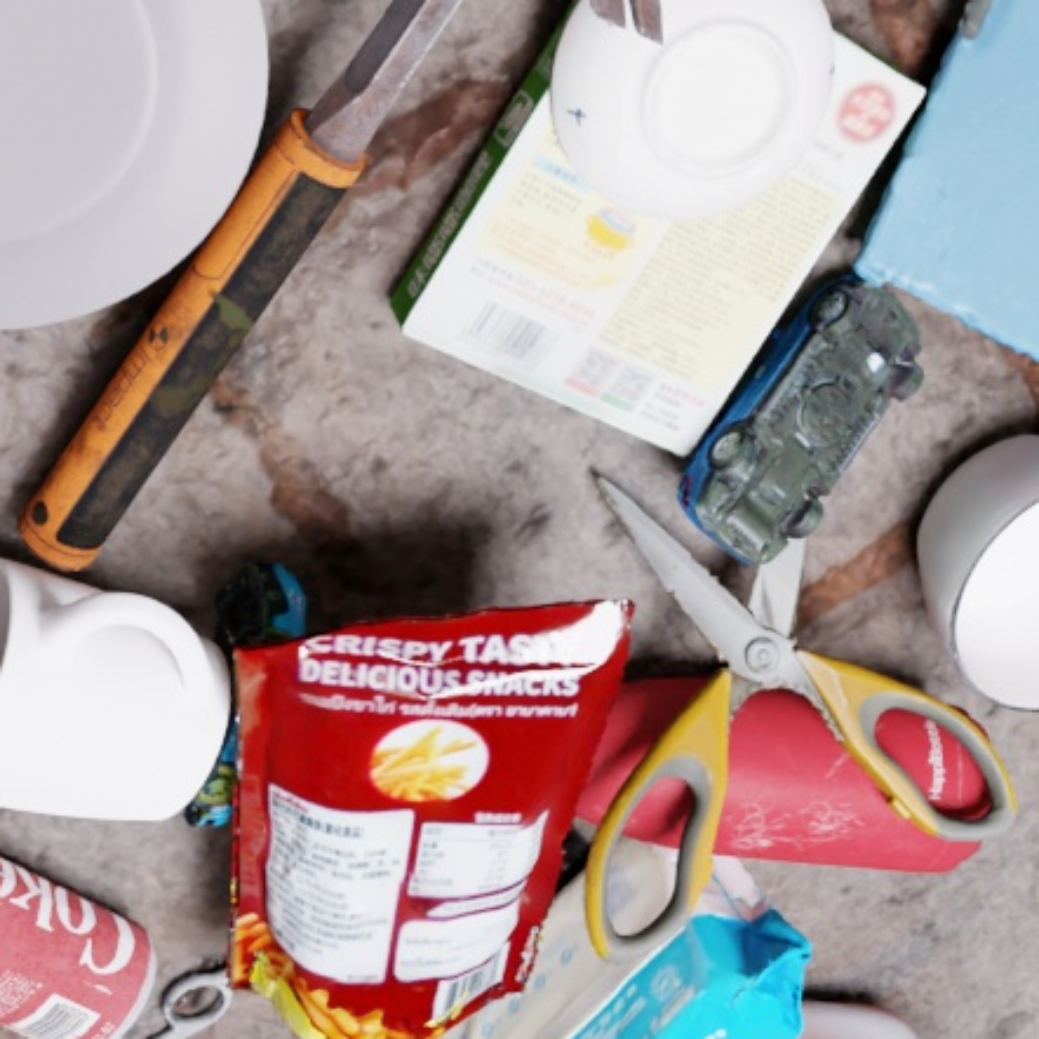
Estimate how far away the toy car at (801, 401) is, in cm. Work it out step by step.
Opposite edges: (896, 294), (712, 541)
Actual size across the line of sight ≈ 11.9 cm
Apparent size = sqrt((896 - 712)^2 + (541 - 294)^2) = 308 px
Focal length ≈ 2160 px
Distance from the camera = focal length * actual size / apparent size = 2160 * 11.9 / 308 = 83.5 cm
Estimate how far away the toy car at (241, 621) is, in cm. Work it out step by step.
Opposite edges: (265, 560), (224, 827)
Actual size across the line of sight ≈ 10.0 cm
Apparent size = sqrt((265 - 224)^2 + (827 - 560)^2) = 270 px
Distance from the camera = focal length * actual size / apparent size = 2160 * 10.0 / 270 = 80.0 cm
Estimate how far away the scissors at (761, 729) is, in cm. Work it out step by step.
Opposite edges: (597, 805), (1013, 805)
Actual size across the line of sight ≈ 16.4 cm
Apparent size = 1013 - 597 = 416 px
Distance from the camera = focal length * actual size / apparent size = 2160 * 16.4 / 416 = 85.2 cm
